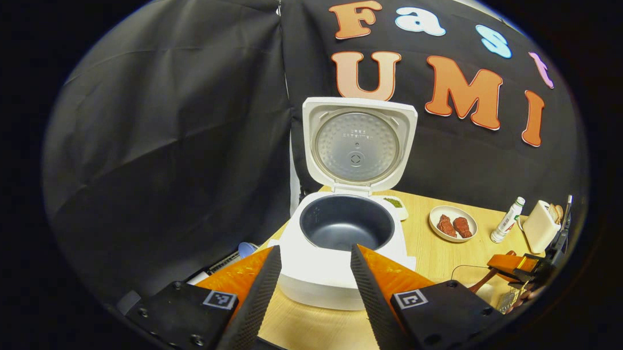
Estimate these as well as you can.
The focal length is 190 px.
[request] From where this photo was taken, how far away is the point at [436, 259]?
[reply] ~361 mm.
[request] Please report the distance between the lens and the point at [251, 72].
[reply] ~682 mm.
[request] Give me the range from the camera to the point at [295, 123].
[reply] ~1024 mm.
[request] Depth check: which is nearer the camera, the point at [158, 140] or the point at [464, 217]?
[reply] The point at [158, 140].
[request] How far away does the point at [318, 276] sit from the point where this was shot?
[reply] ~210 mm.
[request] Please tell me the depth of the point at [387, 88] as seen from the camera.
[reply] ~646 mm.
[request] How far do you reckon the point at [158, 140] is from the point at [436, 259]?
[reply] ~880 mm.
